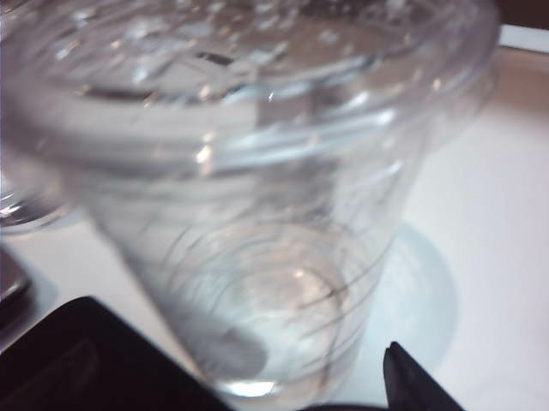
Operator: From the camera, how far is point (449, 216)? (Unit: millimeters) Digits only.
Robot: 190
Operator: 60 mm: is point (240, 371) farther than that from the camera? (yes/no)
Robot: Yes
Operator: Estimate the camera's range to point (371, 371). (Unit: millimeters) Digits only.
Robot: 140
Operator: Can you tell me which is farther away, point (34, 354) or point (434, 393)?
Robot: point (34, 354)
Operator: Let me know the depth of point (6, 355). (Unit: millimeters) Digits only.
Robot: 152
Operator: If I'm looking through this camera, how far away is point (457, 288)? (Unit: millimeters) Digits only.
Robot: 161
